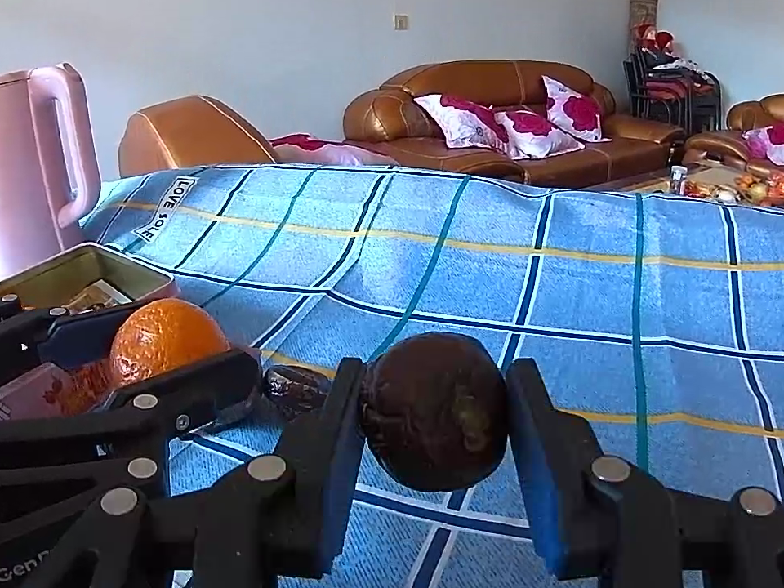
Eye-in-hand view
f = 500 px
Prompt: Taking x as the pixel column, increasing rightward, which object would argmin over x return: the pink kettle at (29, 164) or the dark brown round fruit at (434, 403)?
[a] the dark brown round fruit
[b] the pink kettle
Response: b

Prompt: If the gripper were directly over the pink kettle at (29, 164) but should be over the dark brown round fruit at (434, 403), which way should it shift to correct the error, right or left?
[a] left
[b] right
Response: b

